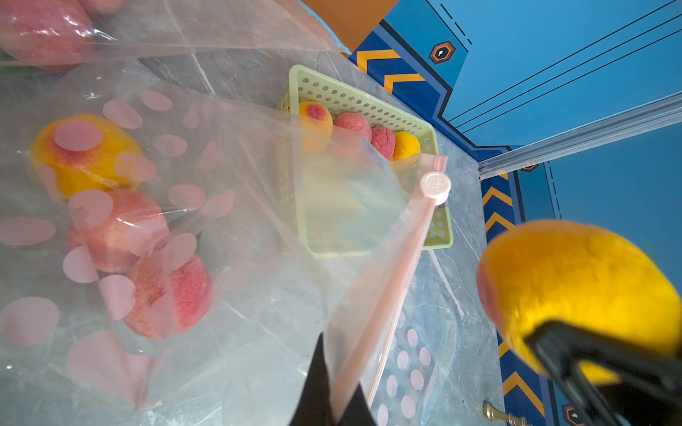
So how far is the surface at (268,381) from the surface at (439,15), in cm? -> 57.4 centimetres
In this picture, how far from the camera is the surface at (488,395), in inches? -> 20.9 inches
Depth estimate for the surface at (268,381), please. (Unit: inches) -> 10.6 inches
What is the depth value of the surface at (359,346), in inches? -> 3.0 inches
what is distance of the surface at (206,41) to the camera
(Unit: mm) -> 303 millimetres
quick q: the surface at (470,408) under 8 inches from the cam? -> No
